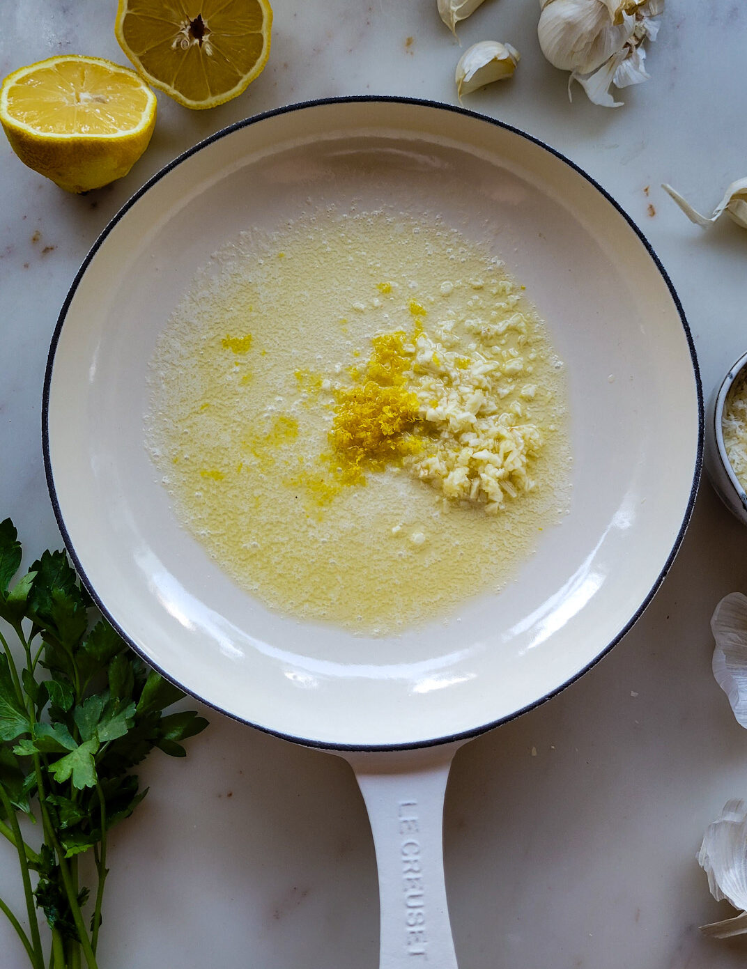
What's the z-distance of the yellow zest pile from the camera?
A) 0.107 m B) 0.053 m C) 0.429 m D) 0.214 m

C) 0.429 m

Depth reading at point 600,500?
A) 0.944 m B) 0.443 m C) 0.208 m D) 2.014 m

B) 0.443 m

From where this photo was taken, how far away is point 366,577?
A) 1.604 m B) 0.675 m C) 1.041 m D) 0.438 m

D) 0.438 m

How far away does point 321,784 sit from the point where this was shot?
A) 0.446 m B) 0.105 m C) 0.916 m D) 0.217 m

A) 0.446 m

Distance of point 16,92 from the lens?
A) 0.120 m B) 0.225 m C) 0.422 m

C) 0.422 m

If you measured straight from the yellow zest pile @ 376,414 to point 321,784 with a ruler, what would you get?
A) 0.081 m B) 0.157 m

B) 0.157 m

